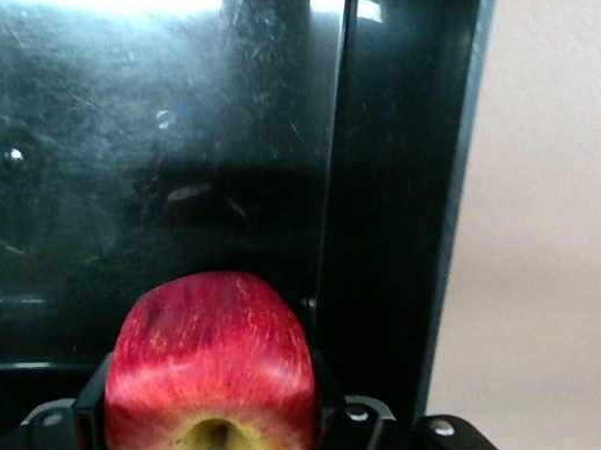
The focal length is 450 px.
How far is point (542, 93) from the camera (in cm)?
22.8
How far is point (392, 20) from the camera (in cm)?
16.2
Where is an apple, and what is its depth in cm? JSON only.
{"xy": [210, 393], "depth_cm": 11.5}
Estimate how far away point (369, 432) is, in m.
0.10
